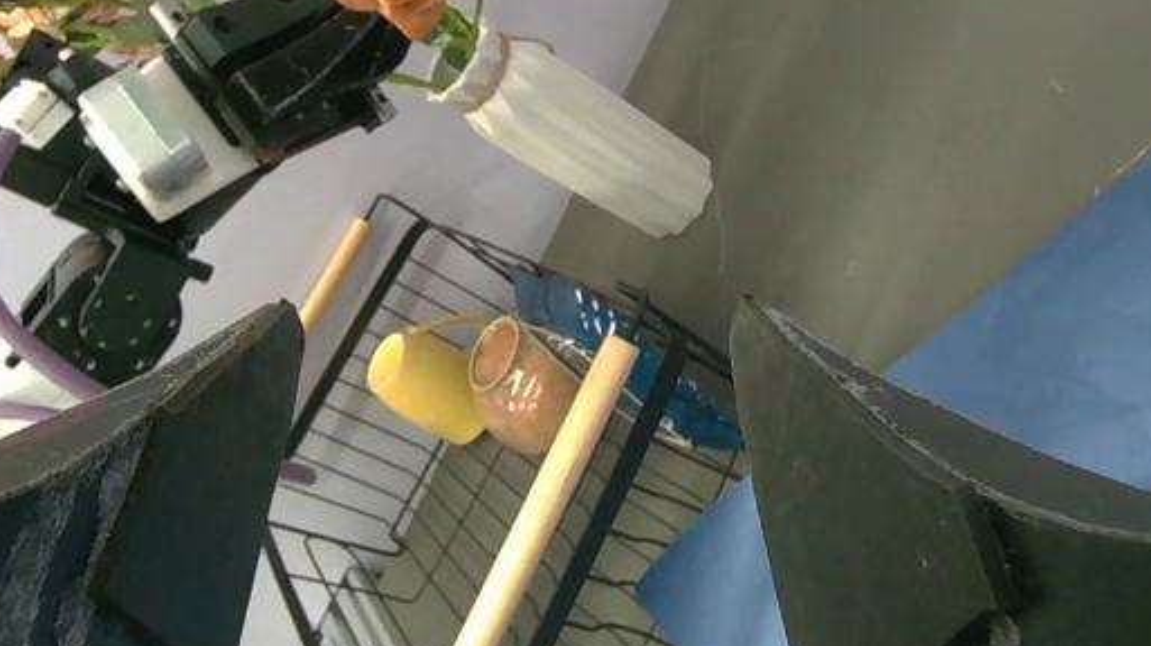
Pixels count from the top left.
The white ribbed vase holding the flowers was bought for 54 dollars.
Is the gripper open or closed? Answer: The gripper is open, with a wide gap between its two jaws.
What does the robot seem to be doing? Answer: It seems to be putting dishes into a wire rack or taking them out, though a single photo doesn't show which.
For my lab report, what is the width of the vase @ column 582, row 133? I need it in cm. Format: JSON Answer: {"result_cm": 8.0}
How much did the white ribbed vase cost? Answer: 54 dollars
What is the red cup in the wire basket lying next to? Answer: The cup-like item there is yellow rather than red, and it lies next to a brownish-pink rounded vessel.
